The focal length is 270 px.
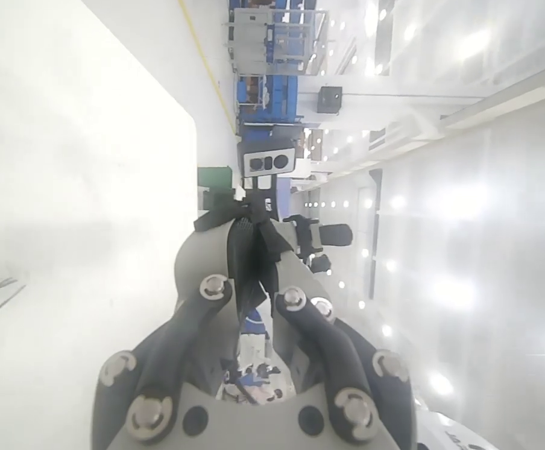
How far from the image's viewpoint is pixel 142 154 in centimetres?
47.5

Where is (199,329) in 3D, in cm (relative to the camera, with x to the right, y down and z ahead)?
(-2.2, 3.1, 7.7)

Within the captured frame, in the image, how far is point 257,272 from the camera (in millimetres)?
128

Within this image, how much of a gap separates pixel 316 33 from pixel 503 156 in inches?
149.83

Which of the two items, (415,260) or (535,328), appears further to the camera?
(415,260)

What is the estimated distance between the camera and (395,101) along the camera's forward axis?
5.219 metres

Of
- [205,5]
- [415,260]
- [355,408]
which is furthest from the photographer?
[415,260]

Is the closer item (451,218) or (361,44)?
(451,218)

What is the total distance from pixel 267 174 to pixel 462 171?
17.952ft

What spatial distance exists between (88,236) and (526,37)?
586.8 centimetres

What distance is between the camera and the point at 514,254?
391.3 cm

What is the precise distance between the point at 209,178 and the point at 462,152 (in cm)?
439.5

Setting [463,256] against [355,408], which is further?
[463,256]

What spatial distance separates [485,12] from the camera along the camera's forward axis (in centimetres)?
435.1

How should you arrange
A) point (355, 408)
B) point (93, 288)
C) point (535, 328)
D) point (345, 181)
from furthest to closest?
point (345, 181), point (535, 328), point (93, 288), point (355, 408)

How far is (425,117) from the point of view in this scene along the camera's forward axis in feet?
16.579

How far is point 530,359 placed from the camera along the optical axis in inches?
144.96

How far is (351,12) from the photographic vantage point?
213.08 inches

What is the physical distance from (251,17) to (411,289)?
5660mm

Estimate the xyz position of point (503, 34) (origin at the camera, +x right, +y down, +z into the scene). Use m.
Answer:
(3.404, -2.806, 4.211)

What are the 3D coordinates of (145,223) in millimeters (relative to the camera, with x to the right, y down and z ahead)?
(-239, -2, 492)

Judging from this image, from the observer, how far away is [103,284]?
37.0 centimetres

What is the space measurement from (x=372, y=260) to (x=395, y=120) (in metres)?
3.060
